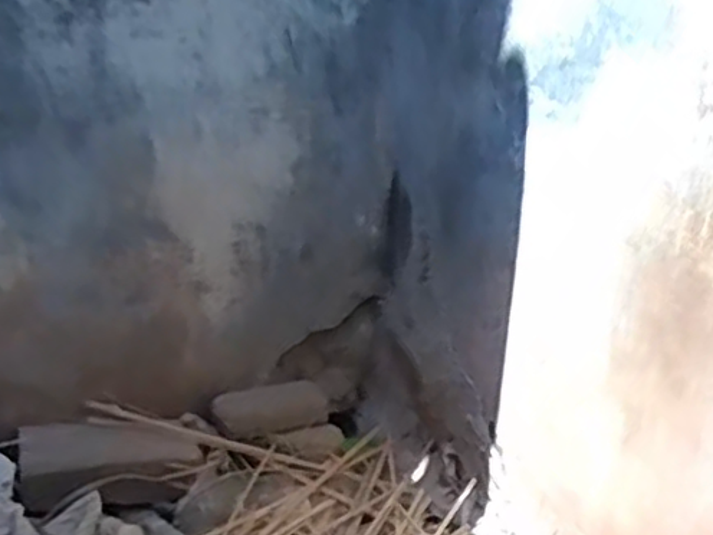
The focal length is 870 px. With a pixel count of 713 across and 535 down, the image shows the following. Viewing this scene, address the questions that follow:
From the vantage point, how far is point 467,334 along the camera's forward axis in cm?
147.2

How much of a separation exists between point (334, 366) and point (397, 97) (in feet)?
1.82

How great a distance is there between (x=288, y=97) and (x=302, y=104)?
2.6cm

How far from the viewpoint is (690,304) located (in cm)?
97.8

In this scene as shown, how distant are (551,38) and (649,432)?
53.7 cm

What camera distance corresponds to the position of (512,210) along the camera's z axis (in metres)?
1.31

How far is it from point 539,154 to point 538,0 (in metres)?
0.20

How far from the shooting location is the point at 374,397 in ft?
5.87

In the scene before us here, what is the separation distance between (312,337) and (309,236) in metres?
0.20

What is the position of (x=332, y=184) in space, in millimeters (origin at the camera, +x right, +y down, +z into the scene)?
(-40, -147, 1593)

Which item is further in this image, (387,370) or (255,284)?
(387,370)

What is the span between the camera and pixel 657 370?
3.417 ft

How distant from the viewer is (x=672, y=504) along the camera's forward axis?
1.05 metres

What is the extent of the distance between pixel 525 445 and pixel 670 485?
0.35m

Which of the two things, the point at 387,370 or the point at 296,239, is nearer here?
the point at 296,239

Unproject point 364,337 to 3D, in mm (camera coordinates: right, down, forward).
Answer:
(17, 141, 1741)

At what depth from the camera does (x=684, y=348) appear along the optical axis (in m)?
1.00

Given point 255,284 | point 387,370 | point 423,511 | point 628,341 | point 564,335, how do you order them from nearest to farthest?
point 628,341
point 564,335
point 423,511
point 255,284
point 387,370

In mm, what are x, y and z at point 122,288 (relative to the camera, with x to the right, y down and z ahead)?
(-381, 37, 1489)

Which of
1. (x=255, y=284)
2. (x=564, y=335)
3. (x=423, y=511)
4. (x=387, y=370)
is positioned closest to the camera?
(x=564, y=335)

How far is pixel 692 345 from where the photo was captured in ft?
3.23

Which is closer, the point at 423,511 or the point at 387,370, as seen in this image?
the point at 423,511

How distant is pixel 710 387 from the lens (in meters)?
0.96
